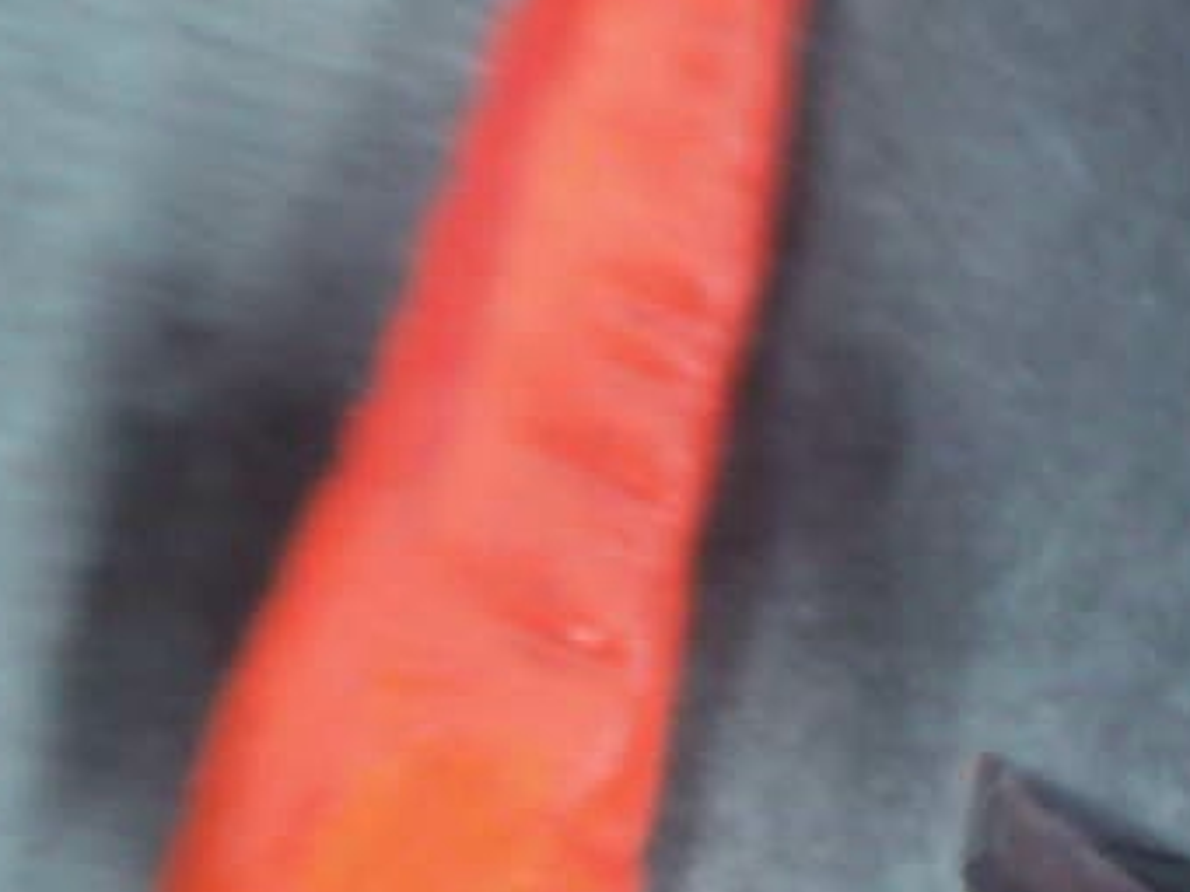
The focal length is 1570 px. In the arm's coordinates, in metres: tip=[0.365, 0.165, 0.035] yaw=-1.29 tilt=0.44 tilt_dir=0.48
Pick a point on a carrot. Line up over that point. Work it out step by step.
Carrot: at (488, 645)
Going straight down, the gripper lands at: (425, 799)
Gap right in the image ≈ 0.006 m
Gap up in the image ≈ 0.013 m
Image right, in the arm's axes = (cos(yaw), sin(yaw)) = (cos(-1.29), sin(-1.29)) = (0.277, -0.961)
Image up, in the arm's axes = (-sin(yaw), cos(yaw)) = (0.961, 0.277)
Move = gap right · image right + gap up · image up = 0.006 · (0.277, -0.961) + 0.013 · (0.961, 0.277) = (0.014, -0.002) m
Target = tip + move = (0.365, 0.165) + (0.014, -0.002) = (0.379, 0.163) m
Distance to move = √(0.014² + (-0.002)²) = 0.014 m
Lined up already (within 0.02 m)? 0.014 < 0.02, so yes
